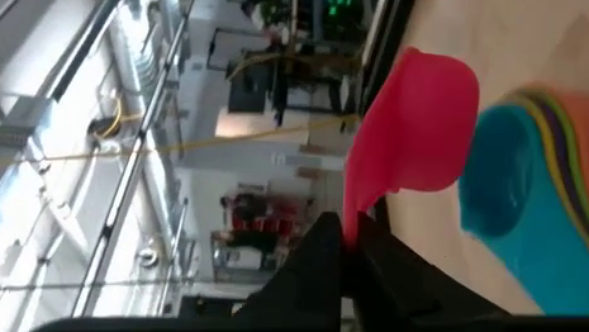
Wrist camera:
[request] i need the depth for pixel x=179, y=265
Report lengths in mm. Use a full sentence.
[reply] The distance between the lens and pixel x=179, y=265 is 5112 millimeters.
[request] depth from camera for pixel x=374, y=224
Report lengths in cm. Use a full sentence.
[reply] Measured from the camera, pixel x=374, y=224 is 10 centimeters away.
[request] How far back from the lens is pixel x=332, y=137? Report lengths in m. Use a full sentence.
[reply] The depth of pixel x=332, y=137 is 4.84 meters.
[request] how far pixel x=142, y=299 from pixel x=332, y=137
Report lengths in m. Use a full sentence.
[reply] Taking depth into account, pixel x=142, y=299 and pixel x=332, y=137 are 2.99 meters apart.
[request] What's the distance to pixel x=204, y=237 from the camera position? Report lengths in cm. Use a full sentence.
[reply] From the lens, pixel x=204, y=237 is about 506 centimeters away.
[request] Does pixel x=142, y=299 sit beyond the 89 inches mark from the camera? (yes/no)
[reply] yes
